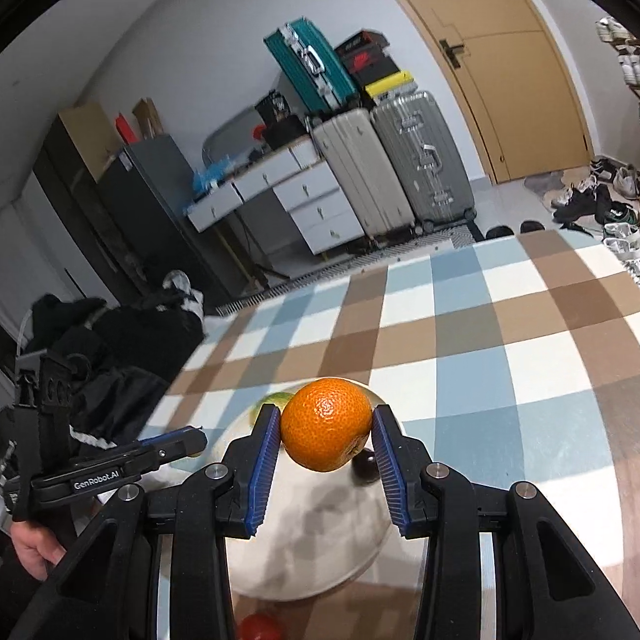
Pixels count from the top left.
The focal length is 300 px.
### Is the orange at (327, 430) more than 90 mm in width? Reply YES or NO.
NO

### In the actual world, the orange at (327, 430) is how far from the plate at (302, 552)?
135 mm

